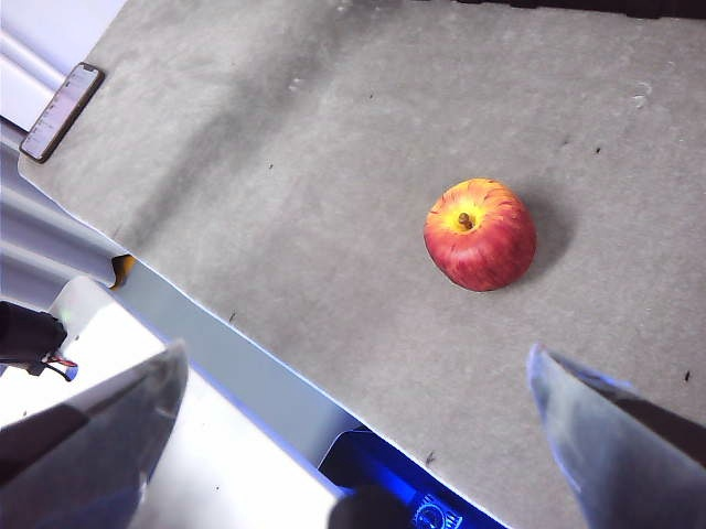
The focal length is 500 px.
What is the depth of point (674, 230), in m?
0.32
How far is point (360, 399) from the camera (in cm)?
37.1
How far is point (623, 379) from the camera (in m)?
0.30
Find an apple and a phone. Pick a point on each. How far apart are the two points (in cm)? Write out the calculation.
Apple: pixel (480, 235), depth ≈ 30.9 cm
Phone: pixel (64, 109), depth ≈ 73.3 cm
Gap across the image ≈ 55.0 cm
Depth gap = 73.3 - 30.9 = 42.4 cm
Total distance = √(gap across the image² + depth gap²) = √(55.0² + 42.4²) = 69.4 cm
